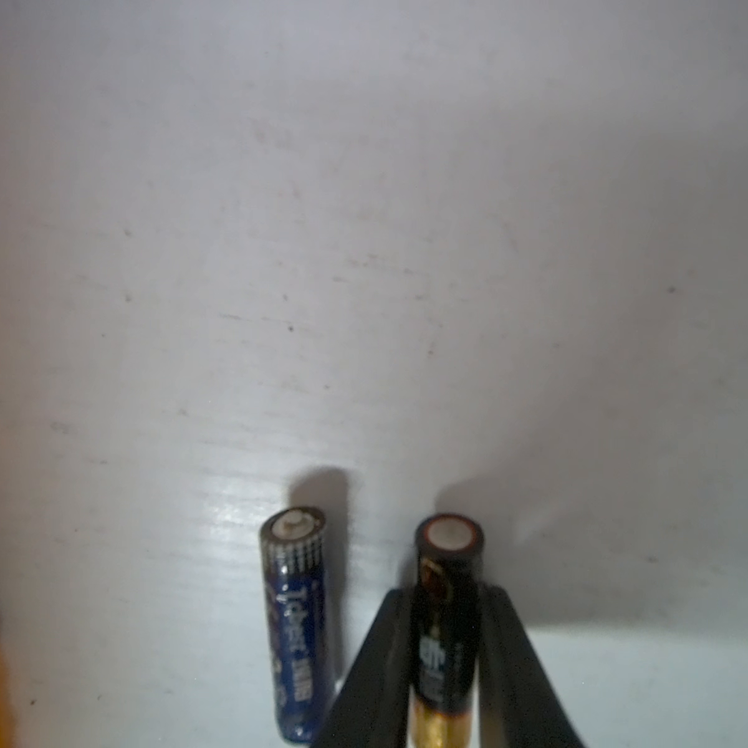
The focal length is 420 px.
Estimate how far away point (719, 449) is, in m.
0.08
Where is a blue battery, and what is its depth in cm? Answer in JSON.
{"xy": [293, 615], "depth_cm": 8.4}
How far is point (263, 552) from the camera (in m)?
0.08
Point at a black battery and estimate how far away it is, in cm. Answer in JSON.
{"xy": [446, 621], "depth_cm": 7.9}
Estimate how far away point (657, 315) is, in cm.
7.7
